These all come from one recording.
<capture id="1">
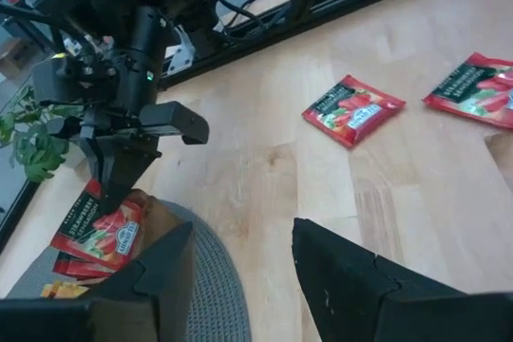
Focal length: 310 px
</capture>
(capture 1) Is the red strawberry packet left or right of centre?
right
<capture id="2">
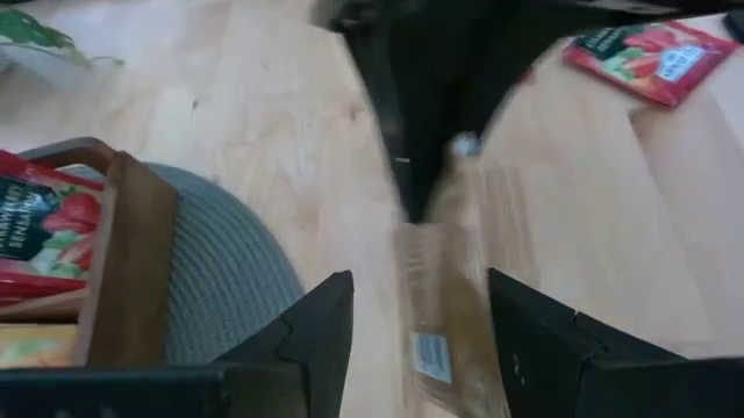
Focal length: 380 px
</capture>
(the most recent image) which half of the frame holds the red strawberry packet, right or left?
left
